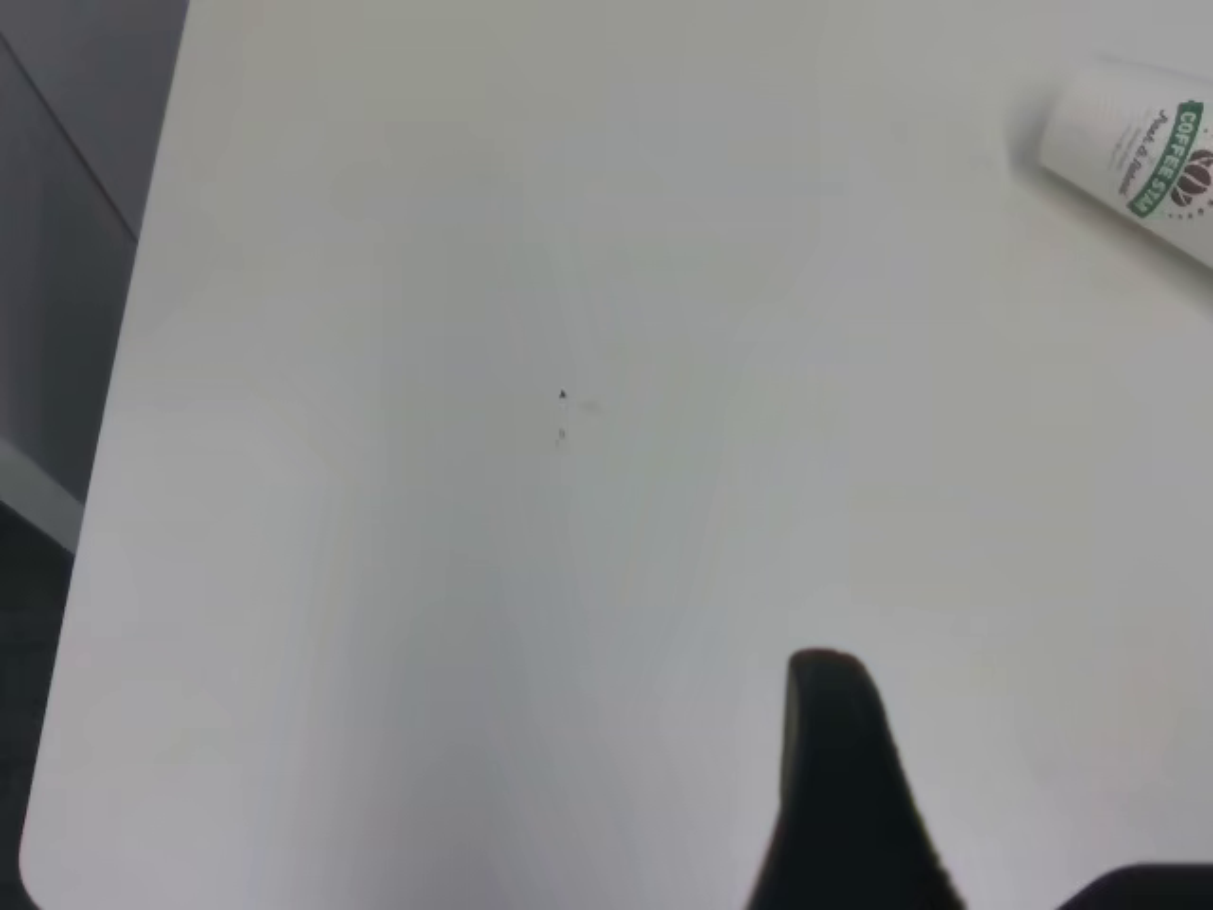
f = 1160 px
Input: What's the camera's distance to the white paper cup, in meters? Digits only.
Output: 0.540
